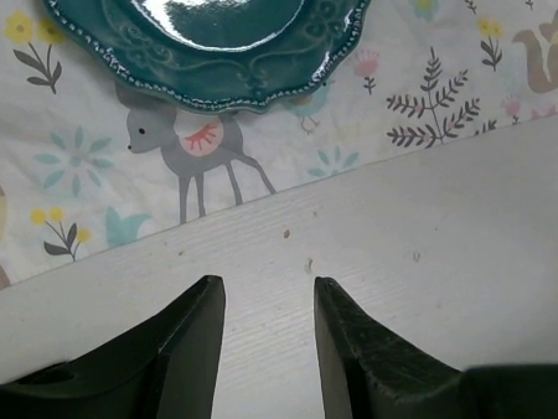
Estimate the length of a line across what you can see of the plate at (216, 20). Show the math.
Actual span: about 17.5 cm
Opposite edges: (57, 20), (362, 20)
Span in pixels = 362 - 57 = 305 px
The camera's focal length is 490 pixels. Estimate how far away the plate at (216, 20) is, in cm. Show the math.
Distance from the camera = focal length * actual span / span in pixels = 490 * 17.5 / 305 = 28.1 cm
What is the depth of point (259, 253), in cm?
31.5
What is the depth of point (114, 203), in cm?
27.6
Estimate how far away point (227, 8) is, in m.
0.283
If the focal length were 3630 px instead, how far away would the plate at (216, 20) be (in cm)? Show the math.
Distance from the camera = focal length * actual span / span in pixels = 3630 * 17.5 / 305 = 208.3 cm
